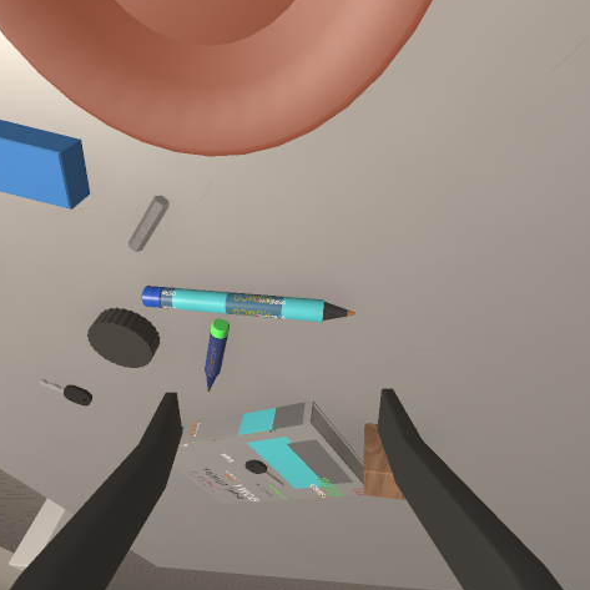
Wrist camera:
* **the block at (9, 157) depth value (inches):** 7.5
* **the marker at (242, 303)/the key at (262, 470) closer to camera:** marker
* **the marker at (242, 303) ↔ the book at (277, 444) distance (inches):** 6.2
* **the cap at (124, 338) depth estimate (inches):** 11.1
* **the book at (277, 444) depth estimate (inches):** 13.4
* **viewer distance to the point at (178, 35) (inches):** 6.3
* **measured distance the point at (95, 191) to the key at (262, 470) (inches):** 11.3
